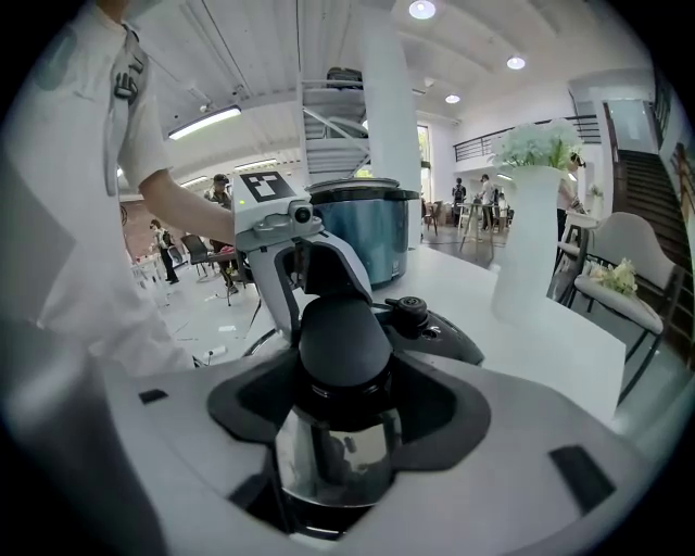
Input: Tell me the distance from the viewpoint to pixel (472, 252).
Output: 88.0 inches.
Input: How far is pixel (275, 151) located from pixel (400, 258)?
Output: 194.3 inches.
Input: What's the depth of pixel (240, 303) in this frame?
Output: 73.0 inches.
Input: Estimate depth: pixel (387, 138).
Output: 30.0 inches.
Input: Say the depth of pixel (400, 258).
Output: 12.6 inches.
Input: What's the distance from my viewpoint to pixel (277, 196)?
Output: 6.3 inches.
